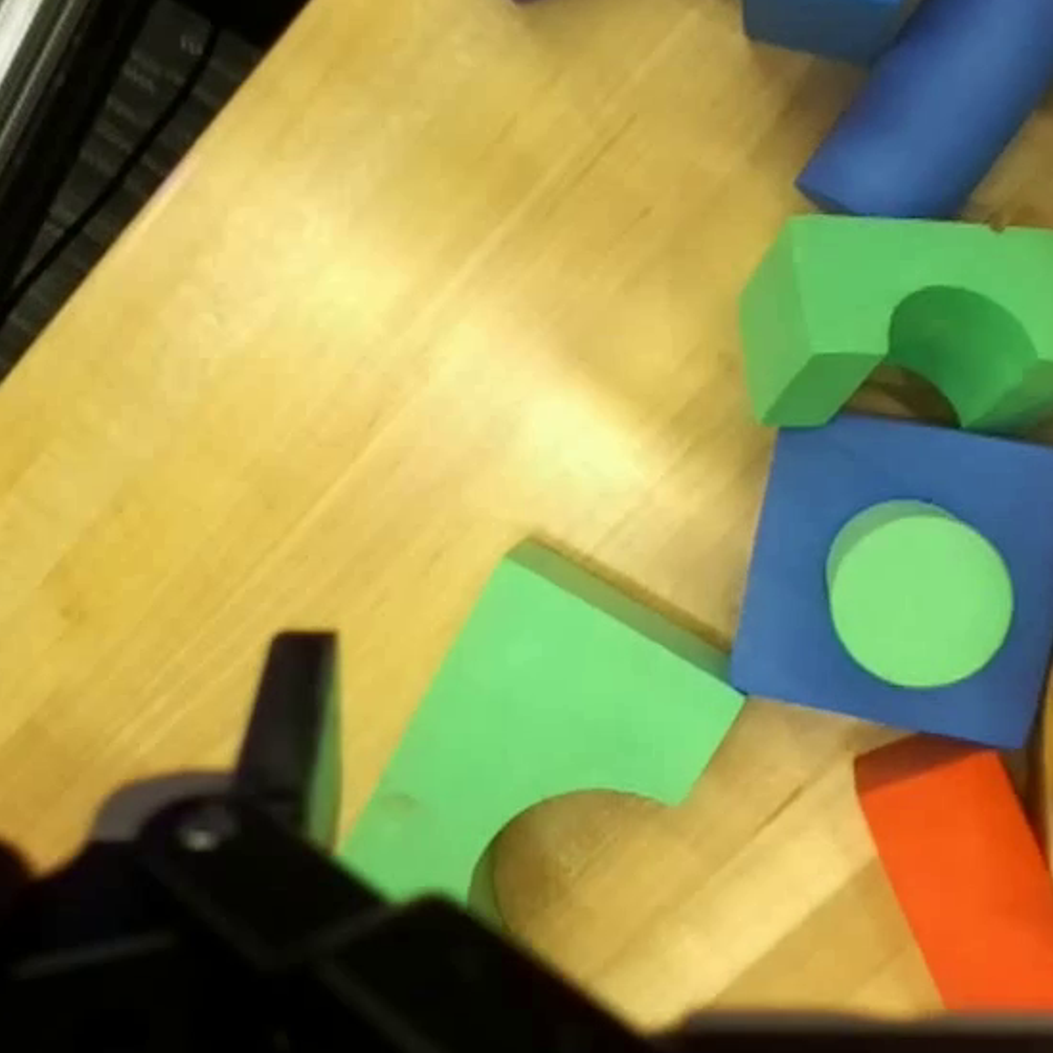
[request] Guess how far the tabletop located at (395, 403) is from the lens.
(A) 207 millimetres (B) 592 millimetres (C) 294 millimetres (D) 417 millimetres
[reply] (D) 417 millimetres
[request] How far is it from the red block located at (979, 887) over to the tabletop located at (395, 403)?
(A) 116 millimetres (B) 208 millimetres
[reply] (B) 208 millimetres
[request] Could you tell me whether the upright green cylinder located at (921, 592) would fit into a gap 70 millimetres wide?
(A) No (B) Yes
[reply] (B) Yes
[request] What distance is there between the upright green cylinder located at (921, 592) and the small green arch block located at (912, 255)?
(A) 83 millimetres (B) 39 millimetres (C) 18 millimetres
[reply] (A) 83 millimetres
[request] How do the upright green cylinder located at (921, 592) and the red block located at (979, 887) compare, which is closer to the camera?
(A) the upright green cylinder (B) the red block
[reply] (A) the upright green cylinder
